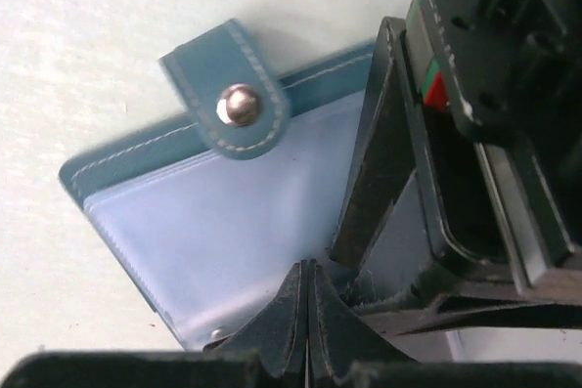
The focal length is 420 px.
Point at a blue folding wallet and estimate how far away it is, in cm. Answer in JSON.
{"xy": [208, 194], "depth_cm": 13.3}
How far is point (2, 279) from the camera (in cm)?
13.7
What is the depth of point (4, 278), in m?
0.136
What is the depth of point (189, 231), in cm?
13.8
